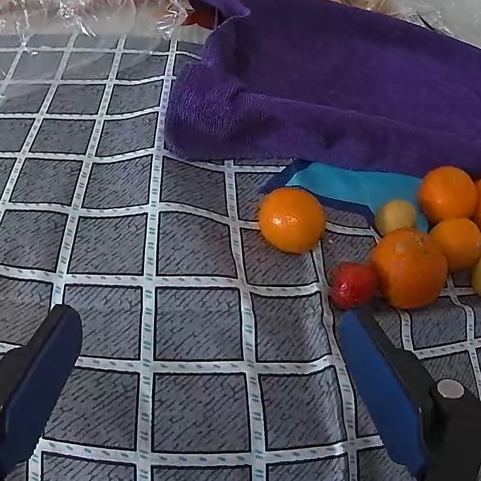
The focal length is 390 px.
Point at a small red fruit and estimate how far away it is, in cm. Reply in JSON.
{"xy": [354, 283], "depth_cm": 16.3}
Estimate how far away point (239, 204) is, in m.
0.21
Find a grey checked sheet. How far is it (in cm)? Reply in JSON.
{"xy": [211, 444], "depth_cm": 12.5}
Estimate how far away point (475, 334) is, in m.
0.16
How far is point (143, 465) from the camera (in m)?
0.12
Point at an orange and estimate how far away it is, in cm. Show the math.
Position in the image: (291, 217)
Edges: (260, 204), (320, 234)
Size in the image = √((320 − 260)² + (234 − 204)²) = 67 px
True size ≈ 3.2 cm
Depth = focal length × true size / size in the image = 390 × 3.2 / 67 = 18.6 cm
